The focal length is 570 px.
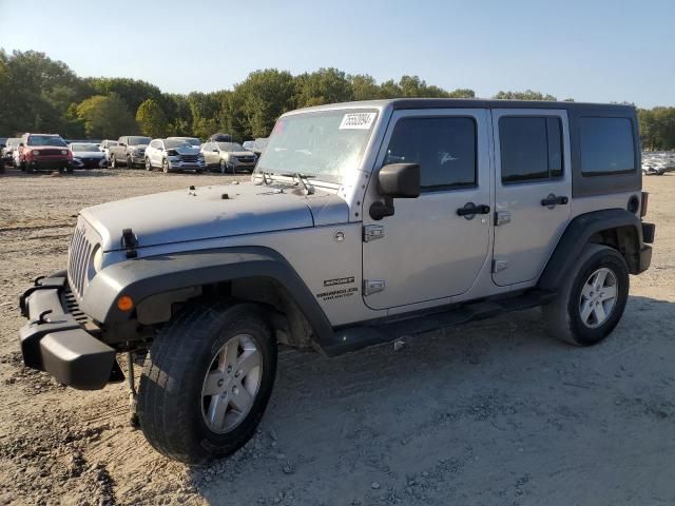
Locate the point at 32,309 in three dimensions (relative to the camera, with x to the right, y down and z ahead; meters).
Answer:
(-1.78, 0.33, 3.32)

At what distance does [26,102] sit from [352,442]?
68793 millimetres

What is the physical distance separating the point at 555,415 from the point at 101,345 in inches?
111

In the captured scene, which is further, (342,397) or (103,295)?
(342,397)

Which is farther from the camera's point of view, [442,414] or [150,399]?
[442,414]

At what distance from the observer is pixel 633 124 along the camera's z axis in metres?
5.25

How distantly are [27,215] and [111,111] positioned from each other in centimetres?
5796

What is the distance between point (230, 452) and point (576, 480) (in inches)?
73.6

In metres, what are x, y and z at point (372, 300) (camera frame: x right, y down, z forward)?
(0.23, 0.31, 3.73)

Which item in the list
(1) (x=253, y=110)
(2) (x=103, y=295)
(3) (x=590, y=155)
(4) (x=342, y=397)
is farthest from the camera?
(1) (x=253, y=110)

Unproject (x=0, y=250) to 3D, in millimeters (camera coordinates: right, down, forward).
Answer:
(-4800, -38, 8141)

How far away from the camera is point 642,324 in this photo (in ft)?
17.8

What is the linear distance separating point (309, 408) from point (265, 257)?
1239mm

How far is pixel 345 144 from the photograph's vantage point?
3816 millimetres

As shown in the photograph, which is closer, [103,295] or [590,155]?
[103,295]

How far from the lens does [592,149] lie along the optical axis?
4879 millimetres

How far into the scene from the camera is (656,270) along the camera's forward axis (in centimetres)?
770

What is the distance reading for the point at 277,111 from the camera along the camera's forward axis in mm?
60812

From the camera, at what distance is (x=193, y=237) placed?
10.1 ft

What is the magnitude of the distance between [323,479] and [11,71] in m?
74.4

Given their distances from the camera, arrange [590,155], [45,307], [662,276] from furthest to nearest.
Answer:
[662,276], [590,155], [45,307]

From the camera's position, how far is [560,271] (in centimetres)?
458

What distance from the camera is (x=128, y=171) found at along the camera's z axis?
2764 centimetres
